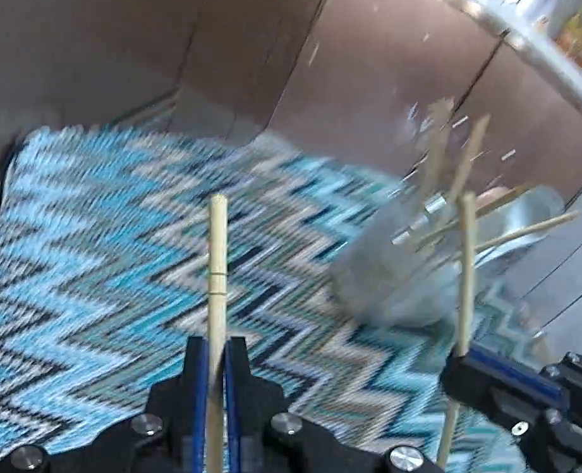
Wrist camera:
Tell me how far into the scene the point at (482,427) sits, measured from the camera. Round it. 13 inches
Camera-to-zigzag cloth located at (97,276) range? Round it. 10 inches
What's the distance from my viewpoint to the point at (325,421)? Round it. 10 inches
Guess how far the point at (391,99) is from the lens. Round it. 40 inches
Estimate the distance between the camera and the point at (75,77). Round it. 13 inches
